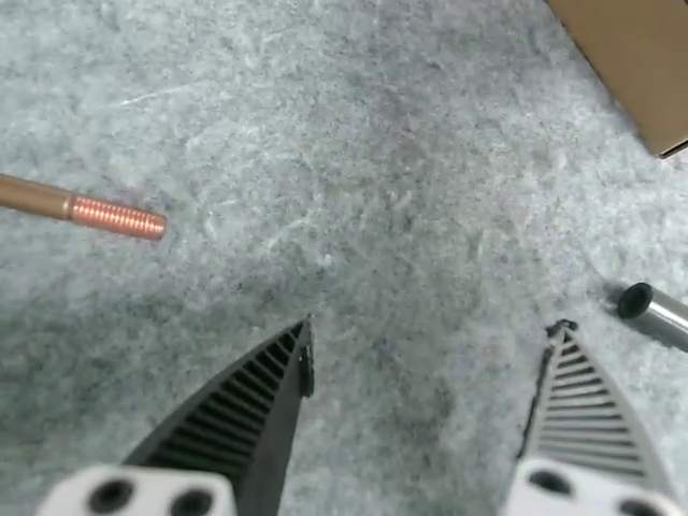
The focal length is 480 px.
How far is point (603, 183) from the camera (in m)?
0.234
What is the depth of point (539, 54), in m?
0.246
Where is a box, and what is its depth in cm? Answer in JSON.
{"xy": [634, 53], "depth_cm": 23.4}
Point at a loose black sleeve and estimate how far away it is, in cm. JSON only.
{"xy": [657, 312], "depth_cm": 20.4}
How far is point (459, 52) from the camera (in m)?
0.231
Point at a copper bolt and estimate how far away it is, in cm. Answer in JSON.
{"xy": [85, 208], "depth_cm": 15.6}
